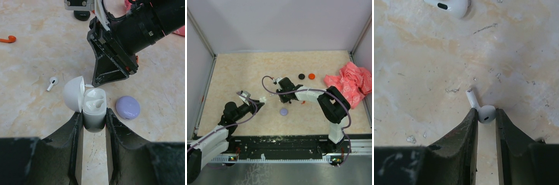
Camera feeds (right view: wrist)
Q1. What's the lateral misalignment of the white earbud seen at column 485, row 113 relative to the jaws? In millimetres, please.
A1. left by 3 mm

